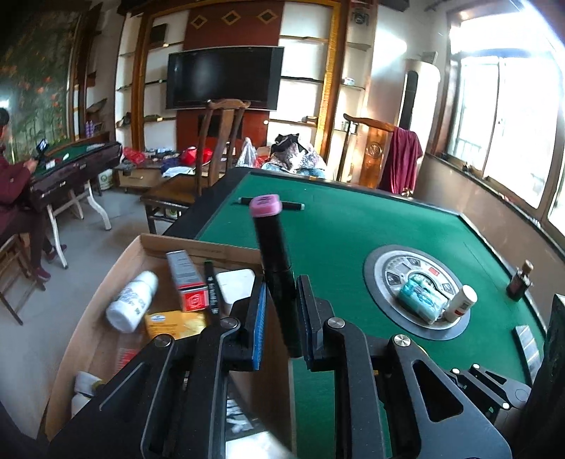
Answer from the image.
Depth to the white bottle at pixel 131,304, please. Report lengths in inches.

Depth: 6.5in.

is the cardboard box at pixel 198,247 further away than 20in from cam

No.

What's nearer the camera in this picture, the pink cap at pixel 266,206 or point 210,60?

The closer one is the pink cap at pixel 266,206.

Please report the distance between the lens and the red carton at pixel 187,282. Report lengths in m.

Roughly 0.201m.

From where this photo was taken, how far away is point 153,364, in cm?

Estimated at 5.3cm.

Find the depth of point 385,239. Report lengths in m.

It's 0.424m away.

